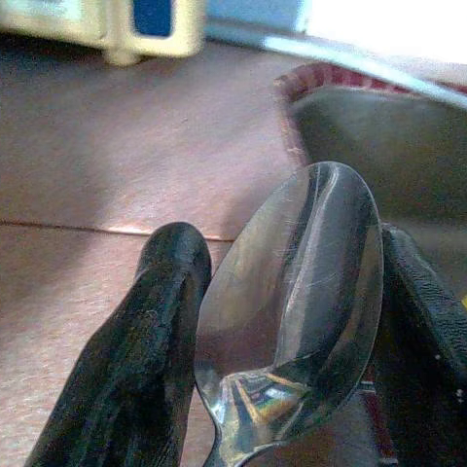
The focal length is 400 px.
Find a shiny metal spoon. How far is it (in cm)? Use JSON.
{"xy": [290, 308], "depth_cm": 8.5}
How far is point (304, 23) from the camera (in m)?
0.344
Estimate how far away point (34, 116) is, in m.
0.168
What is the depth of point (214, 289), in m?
0.101
